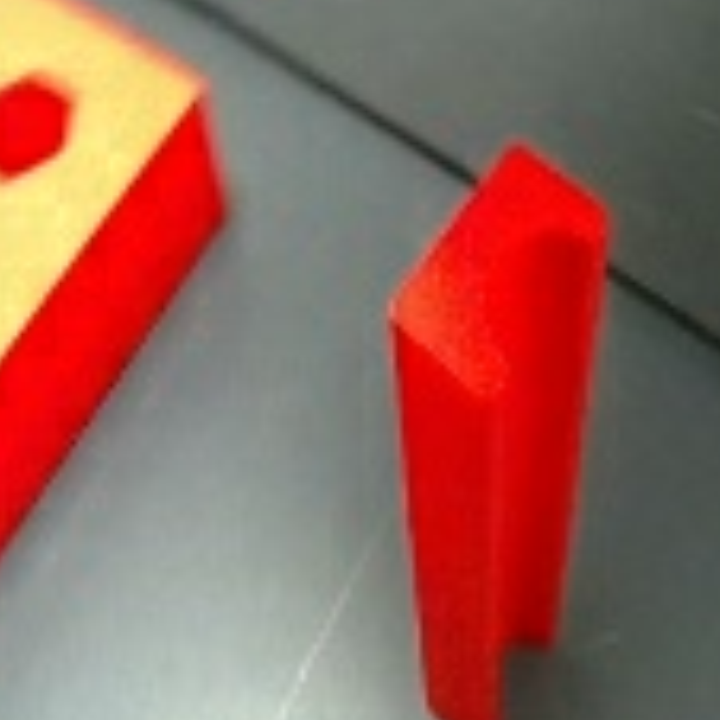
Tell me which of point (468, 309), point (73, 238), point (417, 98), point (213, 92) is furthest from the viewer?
point (213, 92)

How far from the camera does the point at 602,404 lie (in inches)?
13.06

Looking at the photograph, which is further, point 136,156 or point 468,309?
point 136,156

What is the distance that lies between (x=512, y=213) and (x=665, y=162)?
0.173 m

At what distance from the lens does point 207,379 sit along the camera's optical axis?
1.153ft

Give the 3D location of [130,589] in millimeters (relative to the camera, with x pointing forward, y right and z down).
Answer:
(322, -70, 53)

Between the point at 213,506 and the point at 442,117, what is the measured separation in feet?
0.445

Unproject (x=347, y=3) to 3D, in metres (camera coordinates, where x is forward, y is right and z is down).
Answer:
(0.385, -0.004, -0.104)

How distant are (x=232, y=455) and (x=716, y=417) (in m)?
0.162

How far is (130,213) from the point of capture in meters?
0.330

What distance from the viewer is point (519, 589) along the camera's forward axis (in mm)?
278

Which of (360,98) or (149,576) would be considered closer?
(149,576)

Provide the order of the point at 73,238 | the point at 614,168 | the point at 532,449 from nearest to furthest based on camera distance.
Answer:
1. the point at 532,449
2. the point at 73,238
3. the point at 614,168

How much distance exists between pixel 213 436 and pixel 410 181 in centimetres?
10.4

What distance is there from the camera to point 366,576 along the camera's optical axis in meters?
0.316

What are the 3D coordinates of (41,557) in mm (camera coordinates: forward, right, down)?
(330, -98, 46)

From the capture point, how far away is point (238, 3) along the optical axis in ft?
1.344

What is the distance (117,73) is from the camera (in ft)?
1.132

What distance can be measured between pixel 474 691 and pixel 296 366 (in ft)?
0.407

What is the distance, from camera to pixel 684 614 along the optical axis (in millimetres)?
298

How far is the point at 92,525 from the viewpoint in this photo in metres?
0.332

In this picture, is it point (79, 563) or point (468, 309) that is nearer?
point (468, 309)

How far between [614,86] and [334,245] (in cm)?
11.1
